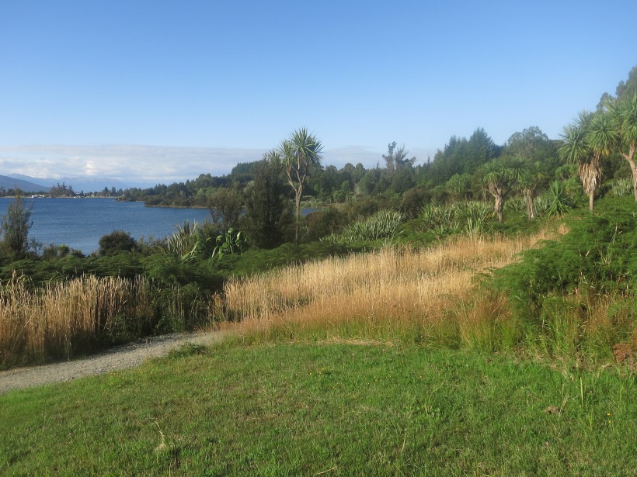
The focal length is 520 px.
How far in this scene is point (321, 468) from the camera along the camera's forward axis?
358 centimetres

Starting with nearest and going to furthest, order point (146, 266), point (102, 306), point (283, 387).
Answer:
1. point (283, 387)
2. point (102, 306)
3. point (146, 266)

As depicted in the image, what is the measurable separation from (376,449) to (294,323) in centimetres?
545

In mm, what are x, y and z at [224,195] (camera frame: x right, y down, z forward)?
(-5111, -2319, 28454)

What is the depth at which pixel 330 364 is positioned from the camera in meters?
6.49

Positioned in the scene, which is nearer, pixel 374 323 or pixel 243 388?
pixel 243 388

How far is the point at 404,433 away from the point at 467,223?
21381 mm

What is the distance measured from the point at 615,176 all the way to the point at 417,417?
42473mm

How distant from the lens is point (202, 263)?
1735cm

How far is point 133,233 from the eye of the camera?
46.3m

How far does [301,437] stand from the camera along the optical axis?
4.08m

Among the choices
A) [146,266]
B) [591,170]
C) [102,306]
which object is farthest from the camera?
[591,170]

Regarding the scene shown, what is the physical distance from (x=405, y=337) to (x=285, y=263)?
959cm

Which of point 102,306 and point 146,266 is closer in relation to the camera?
point 102,306

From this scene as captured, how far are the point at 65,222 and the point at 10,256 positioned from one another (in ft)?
162

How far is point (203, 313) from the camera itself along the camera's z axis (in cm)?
1218

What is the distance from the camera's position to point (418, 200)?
132ft

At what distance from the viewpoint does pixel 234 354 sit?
782 cm

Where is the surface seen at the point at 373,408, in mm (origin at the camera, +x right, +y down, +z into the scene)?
(497, 1545, 4691)

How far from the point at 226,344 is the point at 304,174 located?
2277 cm

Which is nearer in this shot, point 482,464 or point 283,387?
point 482,464

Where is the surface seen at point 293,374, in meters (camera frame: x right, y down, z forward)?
(-0.30, 1.60, 6.08)

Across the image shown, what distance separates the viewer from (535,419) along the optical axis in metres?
4.25
